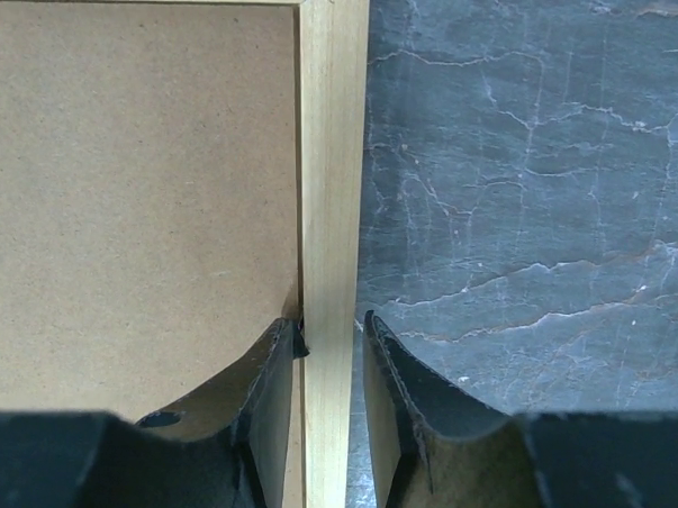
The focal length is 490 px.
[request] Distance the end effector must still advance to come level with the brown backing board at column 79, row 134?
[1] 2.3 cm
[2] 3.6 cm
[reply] 1
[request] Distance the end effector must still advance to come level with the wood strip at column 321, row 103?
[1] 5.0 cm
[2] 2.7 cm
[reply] 2
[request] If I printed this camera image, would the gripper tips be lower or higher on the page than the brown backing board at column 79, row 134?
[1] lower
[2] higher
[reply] 1
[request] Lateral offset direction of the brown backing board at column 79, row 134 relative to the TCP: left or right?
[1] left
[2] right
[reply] 1
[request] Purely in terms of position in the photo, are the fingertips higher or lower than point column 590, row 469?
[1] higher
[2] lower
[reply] 1
